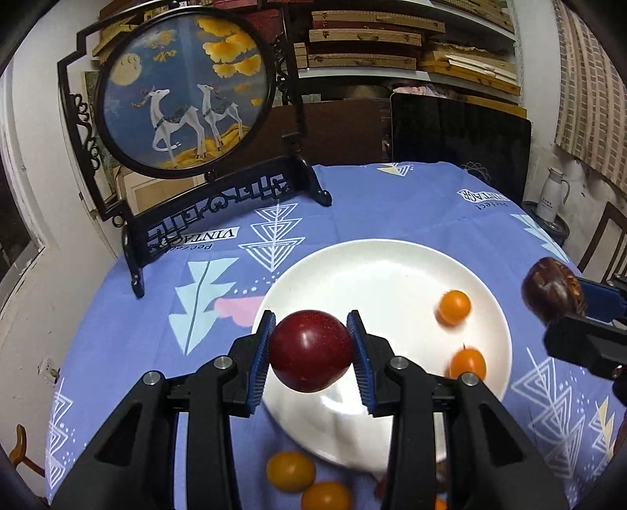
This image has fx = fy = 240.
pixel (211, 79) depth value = 0.281 m.
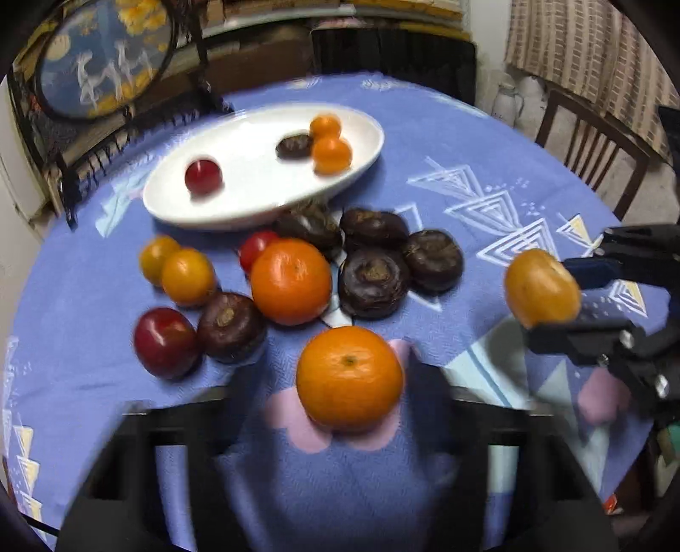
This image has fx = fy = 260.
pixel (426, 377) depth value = 0.088 m.
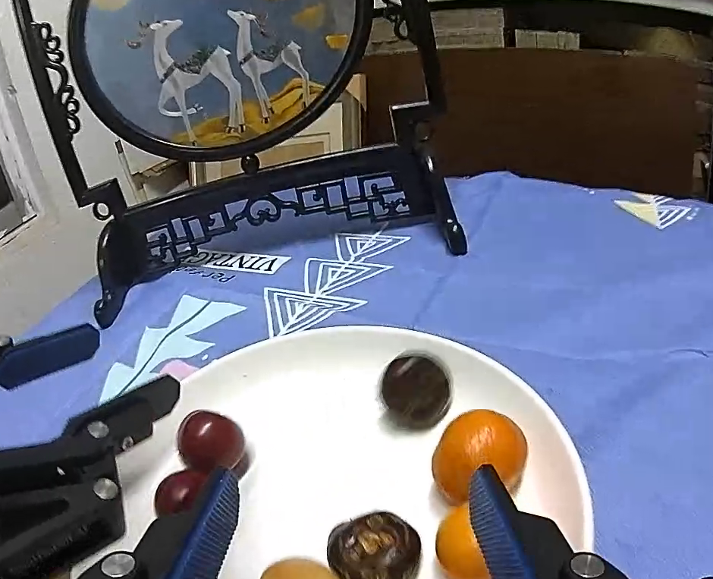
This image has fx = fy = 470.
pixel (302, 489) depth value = 0.233 m.
